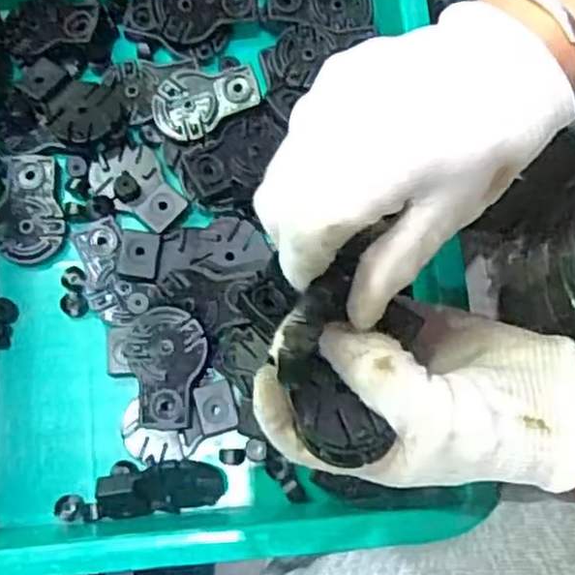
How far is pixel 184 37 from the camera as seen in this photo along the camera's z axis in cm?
44.2

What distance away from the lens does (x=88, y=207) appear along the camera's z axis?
0.420 meters

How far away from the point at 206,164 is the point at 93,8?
11.9 centimetres

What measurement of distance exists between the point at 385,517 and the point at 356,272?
0.119 meters

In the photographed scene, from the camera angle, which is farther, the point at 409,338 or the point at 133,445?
the point at 133,445

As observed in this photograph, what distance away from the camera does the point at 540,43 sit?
263mm

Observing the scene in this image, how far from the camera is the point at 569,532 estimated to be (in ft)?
0.934

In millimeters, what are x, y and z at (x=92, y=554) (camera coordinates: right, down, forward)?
(-84, 115, 317)

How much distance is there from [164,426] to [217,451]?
32 millimetres

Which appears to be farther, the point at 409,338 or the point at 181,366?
the point at 181,366

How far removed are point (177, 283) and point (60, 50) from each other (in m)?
0.162

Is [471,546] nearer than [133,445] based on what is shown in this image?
Yes

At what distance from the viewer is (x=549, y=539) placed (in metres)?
0.283

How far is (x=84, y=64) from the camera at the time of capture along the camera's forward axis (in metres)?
0.441

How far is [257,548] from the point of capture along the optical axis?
321 millimetres

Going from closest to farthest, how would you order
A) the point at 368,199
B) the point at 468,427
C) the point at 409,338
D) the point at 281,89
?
the point at 368,199 < the point at 468,427 < the point at 409,338 < the point at 281,89

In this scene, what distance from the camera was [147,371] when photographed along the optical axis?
391 mm

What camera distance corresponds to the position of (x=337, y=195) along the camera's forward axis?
9.96 inches

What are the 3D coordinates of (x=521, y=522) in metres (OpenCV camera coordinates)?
(0.093, 0.093, 0.293)

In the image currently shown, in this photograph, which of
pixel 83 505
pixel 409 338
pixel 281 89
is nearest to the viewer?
pixel 409 338

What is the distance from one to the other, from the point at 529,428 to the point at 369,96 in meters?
0.137

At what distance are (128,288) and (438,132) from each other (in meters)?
0.215

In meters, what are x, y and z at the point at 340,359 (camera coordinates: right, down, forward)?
(0.020, 0.027, 0.281)
